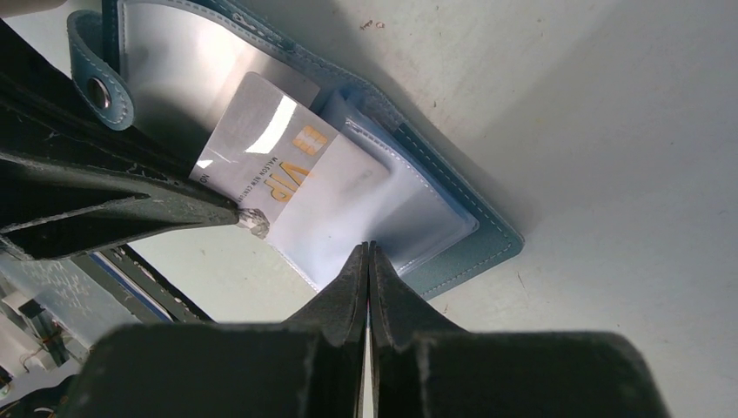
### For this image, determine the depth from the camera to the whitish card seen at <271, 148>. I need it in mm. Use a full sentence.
The range from the camera to the whitish card seen at <271, 148> is 131 mm.

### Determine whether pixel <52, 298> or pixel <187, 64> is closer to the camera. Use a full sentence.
Looking at pixel <52, 298> and pixel <187, 64>, what sits nearer the lens is pixel <187, 64>.

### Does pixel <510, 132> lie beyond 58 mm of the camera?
Yes

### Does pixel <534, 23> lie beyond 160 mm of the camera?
No

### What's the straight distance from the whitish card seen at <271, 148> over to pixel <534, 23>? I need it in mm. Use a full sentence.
Measured in 3D, the distance from the whitish card seen at <271, 148> to pixel <534, 23> is 88 mm.

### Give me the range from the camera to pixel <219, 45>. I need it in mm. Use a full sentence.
Pixel <219, 45> appears at a camera distance of 118 mm.

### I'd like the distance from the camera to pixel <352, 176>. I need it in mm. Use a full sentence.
Pixel <352, 176> is at a depth of 130 mm.

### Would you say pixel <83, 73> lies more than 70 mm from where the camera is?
Yes

